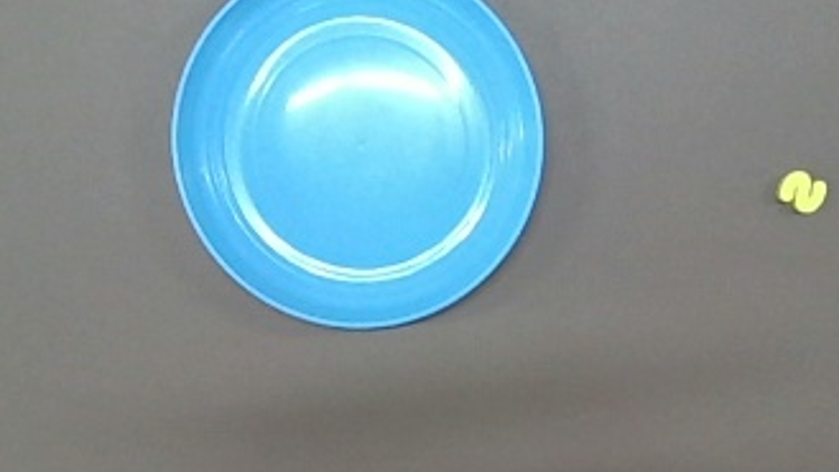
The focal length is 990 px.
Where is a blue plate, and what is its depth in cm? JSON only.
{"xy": [358, 110], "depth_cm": 54.2}
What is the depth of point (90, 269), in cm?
56.1
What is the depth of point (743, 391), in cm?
56.8
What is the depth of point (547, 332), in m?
0.564
